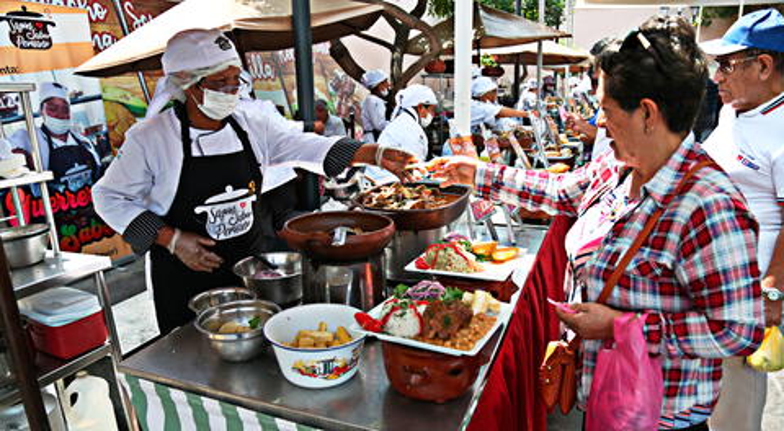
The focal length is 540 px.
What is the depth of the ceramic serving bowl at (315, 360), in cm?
147.4
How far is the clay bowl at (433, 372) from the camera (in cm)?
141.2
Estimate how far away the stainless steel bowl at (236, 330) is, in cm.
170.4
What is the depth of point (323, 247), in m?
1.768
